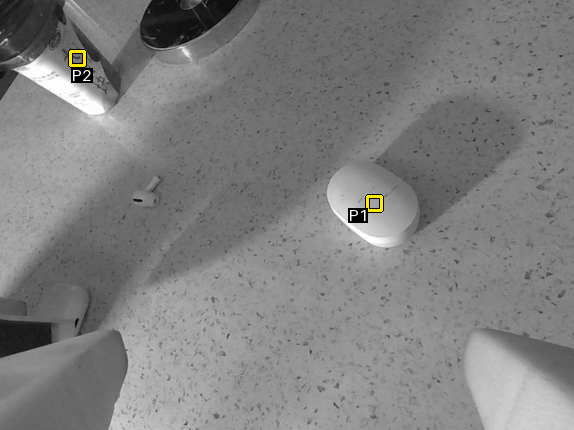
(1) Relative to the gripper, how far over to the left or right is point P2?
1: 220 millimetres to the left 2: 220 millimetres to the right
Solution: 1
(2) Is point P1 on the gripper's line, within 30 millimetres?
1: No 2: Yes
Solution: 1
